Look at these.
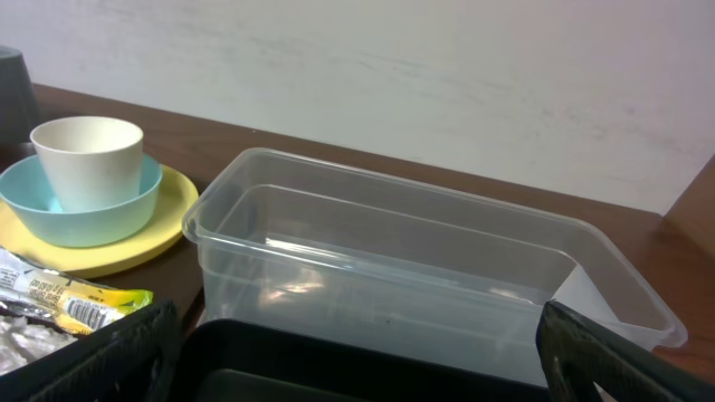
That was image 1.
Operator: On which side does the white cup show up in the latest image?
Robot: Left.
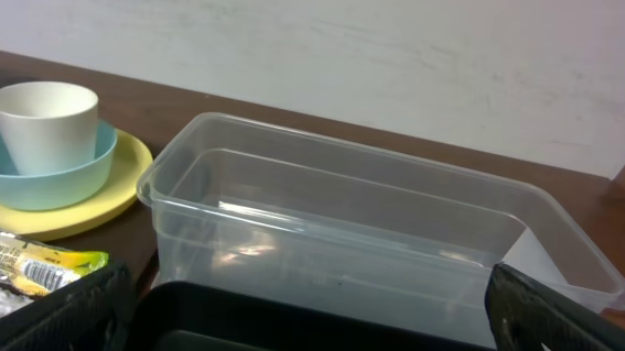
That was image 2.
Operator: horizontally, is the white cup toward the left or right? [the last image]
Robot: Left.
